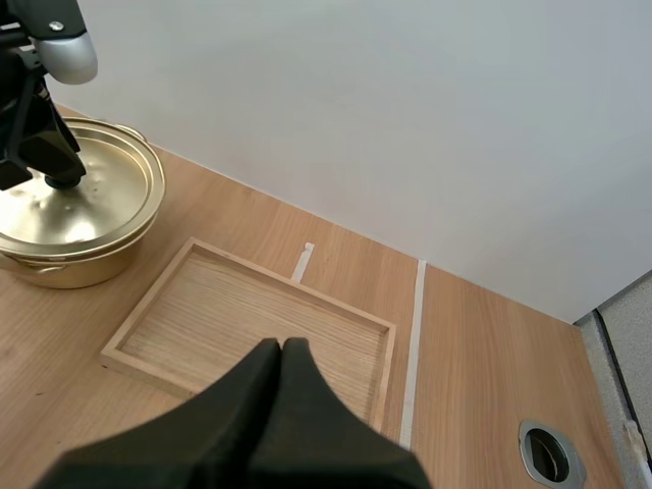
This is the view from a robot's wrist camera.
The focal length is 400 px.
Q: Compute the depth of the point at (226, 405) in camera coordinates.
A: 0.071m
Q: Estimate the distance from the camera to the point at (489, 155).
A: 0.458m
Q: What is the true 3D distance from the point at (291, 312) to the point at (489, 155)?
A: 0.291m
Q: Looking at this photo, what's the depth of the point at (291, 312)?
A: 0.451m
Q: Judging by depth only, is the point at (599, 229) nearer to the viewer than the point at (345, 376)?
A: No
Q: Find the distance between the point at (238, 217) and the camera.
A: 0.533m
